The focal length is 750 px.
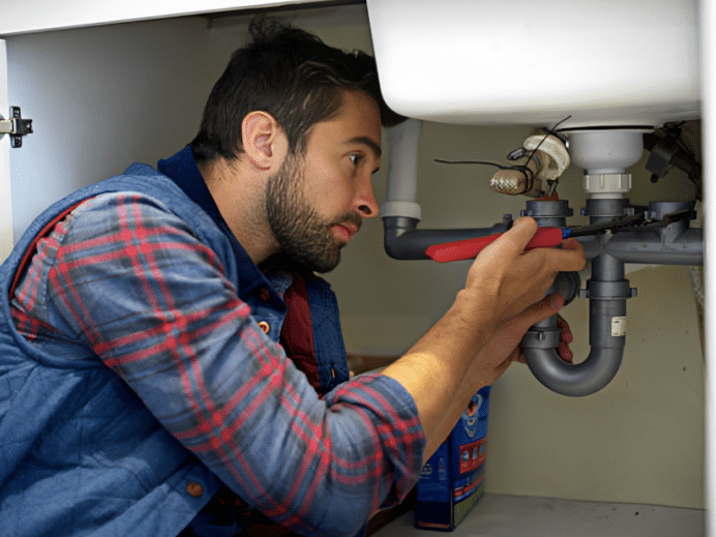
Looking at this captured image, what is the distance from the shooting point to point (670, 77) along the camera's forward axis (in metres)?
0.74

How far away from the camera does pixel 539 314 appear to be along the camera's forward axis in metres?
1.06

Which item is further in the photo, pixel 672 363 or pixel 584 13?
pixel 672 363

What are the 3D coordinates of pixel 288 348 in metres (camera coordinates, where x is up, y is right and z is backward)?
(-0.12, -0.11, -1.16)

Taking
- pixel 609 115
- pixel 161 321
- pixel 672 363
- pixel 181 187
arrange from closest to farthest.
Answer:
pixel 161 321, pixel 609 115, pixel 181 187, pixel 672 363

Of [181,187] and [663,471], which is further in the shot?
[663,471]

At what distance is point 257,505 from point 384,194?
79 cm

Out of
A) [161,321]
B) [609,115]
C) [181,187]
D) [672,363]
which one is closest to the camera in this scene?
[161,321]

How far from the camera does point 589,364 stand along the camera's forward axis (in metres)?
1.08

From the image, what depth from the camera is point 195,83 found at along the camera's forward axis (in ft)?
4.68

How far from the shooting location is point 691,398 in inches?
48.9

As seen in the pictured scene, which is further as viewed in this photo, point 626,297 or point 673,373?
point 673,373

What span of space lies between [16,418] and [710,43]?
0.75 meters

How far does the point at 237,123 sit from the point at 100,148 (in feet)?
0.99

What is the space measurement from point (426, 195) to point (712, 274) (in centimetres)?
84

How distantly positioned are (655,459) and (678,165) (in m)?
0.52

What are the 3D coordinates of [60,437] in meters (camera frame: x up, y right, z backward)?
(-0.18, -0.32, -0.81)

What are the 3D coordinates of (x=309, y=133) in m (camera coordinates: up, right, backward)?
(0.19, -0.07, -1.04)

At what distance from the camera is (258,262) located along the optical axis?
1115 millimetres

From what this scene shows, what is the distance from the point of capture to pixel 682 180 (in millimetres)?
1198

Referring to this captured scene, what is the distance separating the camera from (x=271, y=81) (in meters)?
1.09

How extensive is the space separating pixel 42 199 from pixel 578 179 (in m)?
0.85

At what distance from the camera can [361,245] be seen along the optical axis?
4.81 ft
